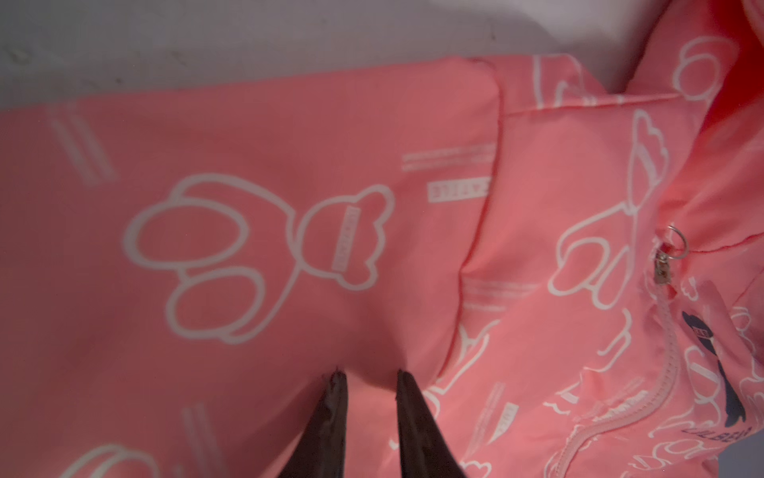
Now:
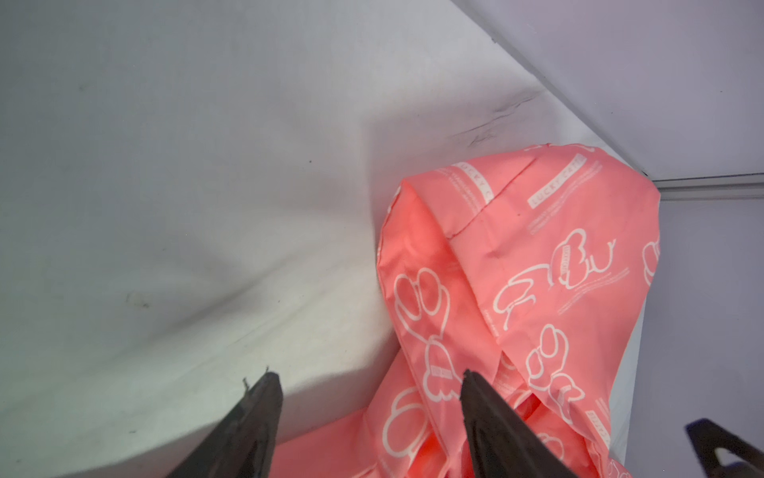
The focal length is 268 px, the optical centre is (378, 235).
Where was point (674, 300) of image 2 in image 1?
out of view
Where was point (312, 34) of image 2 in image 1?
out of view
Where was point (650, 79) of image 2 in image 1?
out of view
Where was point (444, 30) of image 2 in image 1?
out of view
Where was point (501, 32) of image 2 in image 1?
out of view
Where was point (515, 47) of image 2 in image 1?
out of view
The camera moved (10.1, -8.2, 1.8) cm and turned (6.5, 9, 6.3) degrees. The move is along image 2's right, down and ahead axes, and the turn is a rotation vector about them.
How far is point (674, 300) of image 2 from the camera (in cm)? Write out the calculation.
In image 1: out of view, so can't triangulate
Estimated depth ≈ 50.7 cm
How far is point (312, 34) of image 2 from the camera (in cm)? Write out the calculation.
In image 1: out of view, so can't triangulate
Estimated depth ≈ 12.4 cm
